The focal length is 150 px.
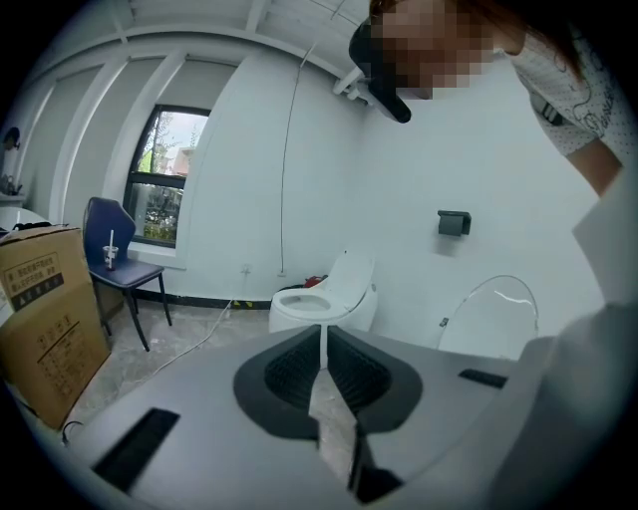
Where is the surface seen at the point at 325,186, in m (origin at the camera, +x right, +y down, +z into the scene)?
(0.041, -0.667, 1.427)

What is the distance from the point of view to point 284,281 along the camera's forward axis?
1.429 meters

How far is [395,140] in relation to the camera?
1.097 m

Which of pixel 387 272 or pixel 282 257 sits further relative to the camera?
pixel 282 257

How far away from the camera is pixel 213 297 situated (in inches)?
45.09

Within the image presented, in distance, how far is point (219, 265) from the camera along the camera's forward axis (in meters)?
1.133

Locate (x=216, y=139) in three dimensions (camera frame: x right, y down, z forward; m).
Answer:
(-0.859, -0.934, 0.908)

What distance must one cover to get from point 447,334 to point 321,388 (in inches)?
27.28

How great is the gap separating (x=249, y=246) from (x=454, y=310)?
1524 mm

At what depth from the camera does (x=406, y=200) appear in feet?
3.283

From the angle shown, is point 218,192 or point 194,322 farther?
point 218,192

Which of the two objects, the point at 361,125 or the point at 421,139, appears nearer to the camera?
the point at 421,139

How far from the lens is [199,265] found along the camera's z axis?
1.053 m

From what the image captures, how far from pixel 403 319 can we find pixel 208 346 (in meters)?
1.295

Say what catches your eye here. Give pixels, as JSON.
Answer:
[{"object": "blue chair", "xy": [111, 245]}, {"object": "window", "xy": [164, 175]}]

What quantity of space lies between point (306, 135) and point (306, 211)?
760mm

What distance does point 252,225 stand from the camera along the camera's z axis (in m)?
1.204

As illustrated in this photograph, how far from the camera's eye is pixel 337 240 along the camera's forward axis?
160.3 cm
